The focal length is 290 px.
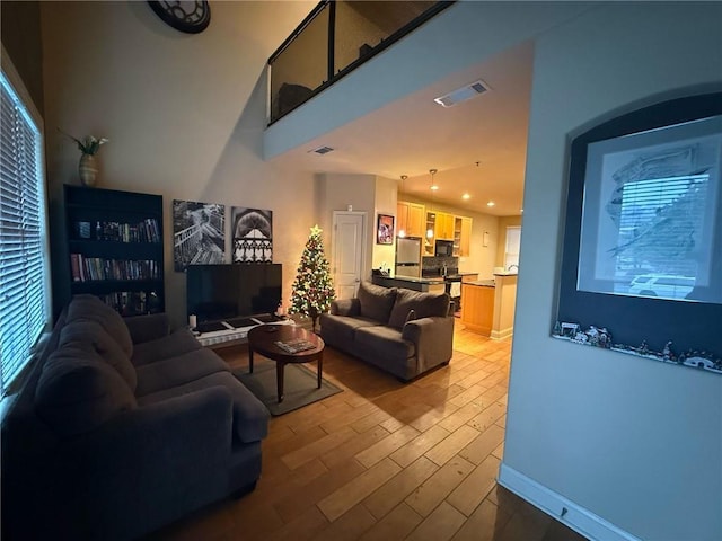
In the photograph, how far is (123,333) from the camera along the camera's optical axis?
7.50 feet

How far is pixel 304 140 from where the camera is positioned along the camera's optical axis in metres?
3.46

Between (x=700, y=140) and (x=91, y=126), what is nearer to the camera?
(x=700, y=140)

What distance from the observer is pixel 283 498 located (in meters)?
1.66

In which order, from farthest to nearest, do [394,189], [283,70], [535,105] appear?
[394,189], [283,70], [535,105]

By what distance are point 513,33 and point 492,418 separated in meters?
2.77

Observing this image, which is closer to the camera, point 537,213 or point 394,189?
point 537,213

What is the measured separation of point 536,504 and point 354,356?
91.0 inches

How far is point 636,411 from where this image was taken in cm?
135

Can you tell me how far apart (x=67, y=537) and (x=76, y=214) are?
119 inches

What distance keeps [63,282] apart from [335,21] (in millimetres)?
3964

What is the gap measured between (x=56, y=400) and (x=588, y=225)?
7.94ft

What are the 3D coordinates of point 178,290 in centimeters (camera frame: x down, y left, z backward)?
(26, 236, -380)

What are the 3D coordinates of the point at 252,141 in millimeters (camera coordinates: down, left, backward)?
(-1852, 1561, -4211)

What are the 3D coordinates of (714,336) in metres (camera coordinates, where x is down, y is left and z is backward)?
(0.27, -1.43, -1.18)

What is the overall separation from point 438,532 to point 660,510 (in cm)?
99

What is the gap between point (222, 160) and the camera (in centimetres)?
398

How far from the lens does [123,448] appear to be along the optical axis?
124cm

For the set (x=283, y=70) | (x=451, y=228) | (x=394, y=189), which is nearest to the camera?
(x=283, y=70)

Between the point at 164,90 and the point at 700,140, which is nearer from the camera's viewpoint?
the point at 700,140

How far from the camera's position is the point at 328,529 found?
149cm

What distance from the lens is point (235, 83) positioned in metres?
4.00

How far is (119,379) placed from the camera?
141 centimetres
